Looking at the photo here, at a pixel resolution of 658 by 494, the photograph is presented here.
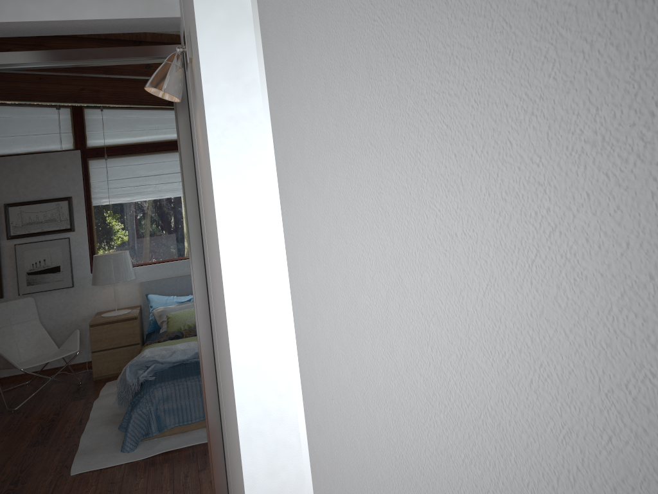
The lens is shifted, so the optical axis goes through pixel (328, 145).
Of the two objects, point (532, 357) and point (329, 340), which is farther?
point (329, 340)

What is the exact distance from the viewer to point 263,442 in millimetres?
1438

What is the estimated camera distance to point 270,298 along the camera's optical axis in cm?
148

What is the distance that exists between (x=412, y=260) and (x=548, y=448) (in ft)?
0.35

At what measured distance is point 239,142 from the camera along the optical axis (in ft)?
4.95

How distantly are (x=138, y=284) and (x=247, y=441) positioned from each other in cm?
483

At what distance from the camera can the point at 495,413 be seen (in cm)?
22

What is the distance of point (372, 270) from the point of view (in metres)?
0.34

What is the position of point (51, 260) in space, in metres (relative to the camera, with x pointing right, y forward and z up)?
(-2.79, 5.63, -1.15)

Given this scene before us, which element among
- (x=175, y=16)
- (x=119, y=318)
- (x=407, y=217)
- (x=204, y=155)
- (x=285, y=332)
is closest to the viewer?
(x=407, y=217)

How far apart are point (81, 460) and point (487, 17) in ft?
13.2

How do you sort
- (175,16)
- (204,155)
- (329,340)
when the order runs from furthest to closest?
(175,16)
(204,155)
(329,340)

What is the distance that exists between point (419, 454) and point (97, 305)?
613 cm

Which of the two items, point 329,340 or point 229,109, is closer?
point 329,340

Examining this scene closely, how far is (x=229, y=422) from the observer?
1743 millimetres

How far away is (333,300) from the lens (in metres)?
0.43

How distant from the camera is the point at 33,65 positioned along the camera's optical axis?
2140 mm

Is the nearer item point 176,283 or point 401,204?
point 401,204

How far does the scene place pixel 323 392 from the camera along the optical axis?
19.4 inches

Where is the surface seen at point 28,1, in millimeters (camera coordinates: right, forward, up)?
(-1120, 2089, 534)

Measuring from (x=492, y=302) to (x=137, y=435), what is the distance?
3.93 metres

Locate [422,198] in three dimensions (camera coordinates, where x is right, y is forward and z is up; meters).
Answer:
(0.04, 0.26, -0.02)

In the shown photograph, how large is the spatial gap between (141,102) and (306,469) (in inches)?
196
